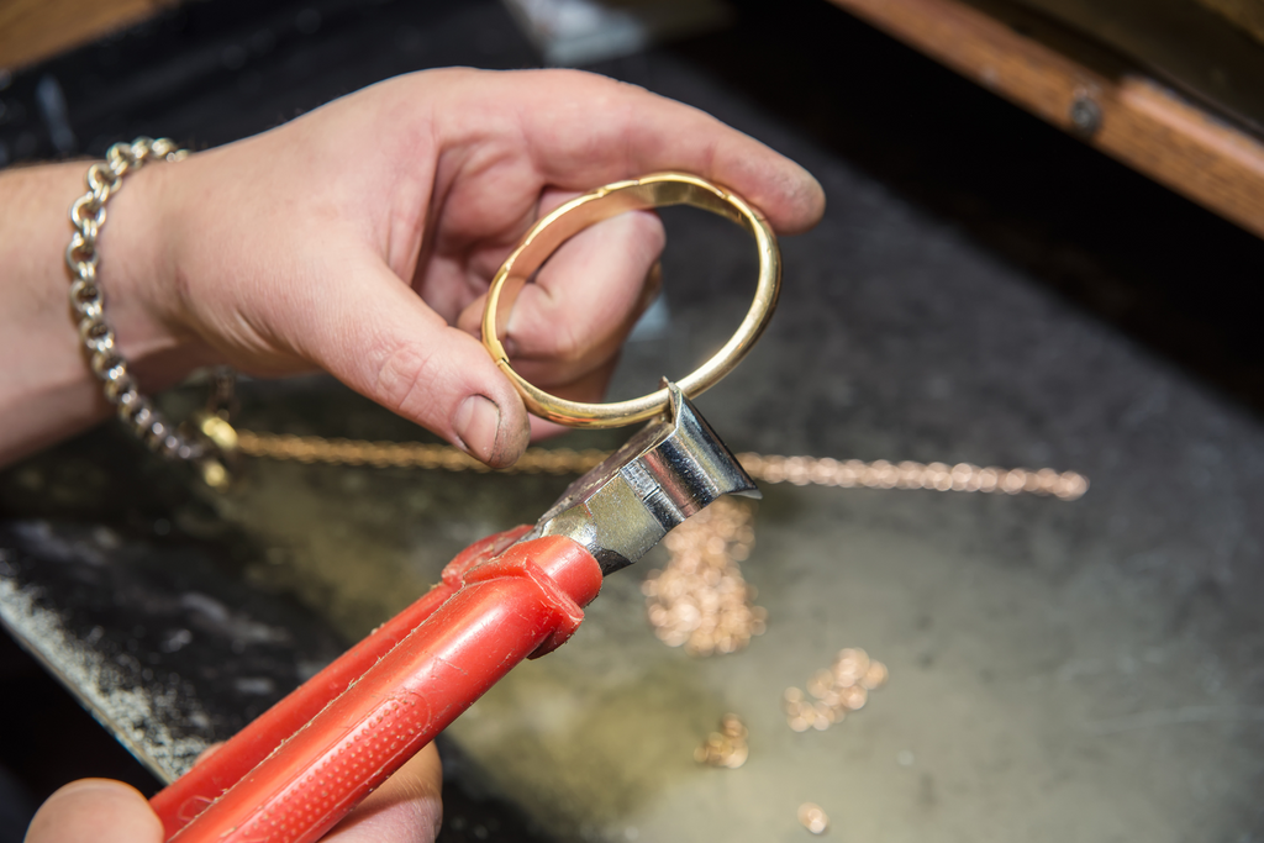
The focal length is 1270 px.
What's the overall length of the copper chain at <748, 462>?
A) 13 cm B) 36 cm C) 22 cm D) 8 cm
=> C
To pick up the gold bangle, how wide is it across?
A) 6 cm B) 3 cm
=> A
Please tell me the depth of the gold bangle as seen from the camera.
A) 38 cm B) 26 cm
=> B
